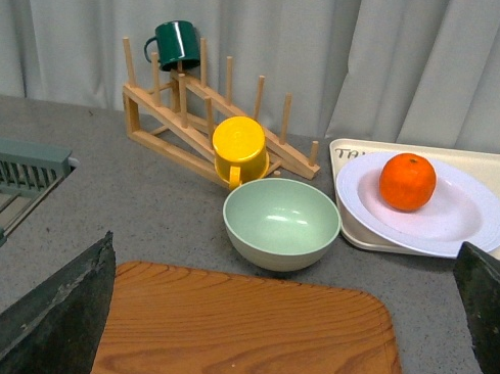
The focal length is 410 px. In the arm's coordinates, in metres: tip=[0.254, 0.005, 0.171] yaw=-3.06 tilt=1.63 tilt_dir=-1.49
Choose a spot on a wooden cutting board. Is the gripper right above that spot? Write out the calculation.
Wooden cutting board: pixel (244, 347)
Going straight down, the gripper lands: below the image
Gap right in the image ≈ -0.002 m
Gap up in the image ≈ 0.188 m
Image right, in the arm's axes = (cos(yaw), sin(yaw)) = (cos(-3.06), sin(-3.06)) = (-0.997, -0.082)
Image up, in the arm's axes = (-sin(yaw), cos(yaw)) = (0.082, -0.997)
Move = gap right × image right + gap up × image up = -0.002 × (-0.997, -0.082) + 0.188 × (0.082, -0.997) = (0.017, -0.187) m
New position = tip + move = (0.254, 0.005) + (0.017, -0.187) = (0.271, -0.182) m
Length of the move = √(0.017² + (-0.187)²) = 0.188 m
Lined up (within 0.02 m)? 0.188 ≥ 0.02, so no
